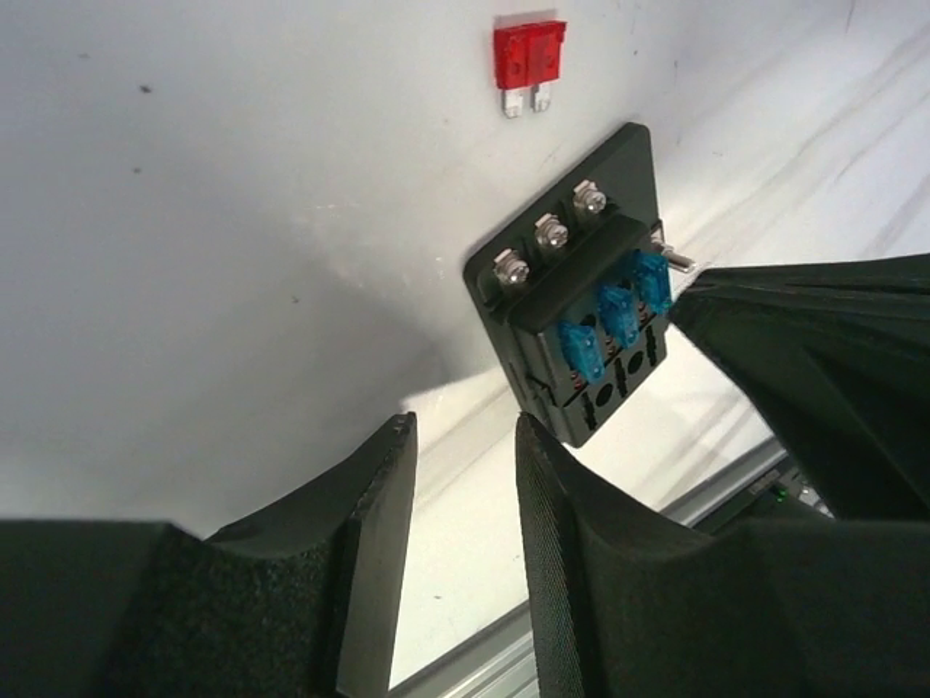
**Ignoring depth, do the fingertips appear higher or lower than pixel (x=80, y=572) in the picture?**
In the picture, the fingertips appear higher than pixel (x=80, y=572).

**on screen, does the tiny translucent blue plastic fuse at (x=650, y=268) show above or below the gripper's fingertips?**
In the photo, the tiny translucent blue plastic fuse at (x=650, y=268) is above the gripper's fingertips.

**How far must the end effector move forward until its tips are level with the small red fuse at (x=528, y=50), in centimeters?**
About 4.8 cm.

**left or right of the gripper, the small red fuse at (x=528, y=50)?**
From what I can see, right.

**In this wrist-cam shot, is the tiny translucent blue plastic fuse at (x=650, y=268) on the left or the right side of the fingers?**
Right!

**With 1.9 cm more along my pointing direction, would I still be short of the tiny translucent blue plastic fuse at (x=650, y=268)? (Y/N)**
Y

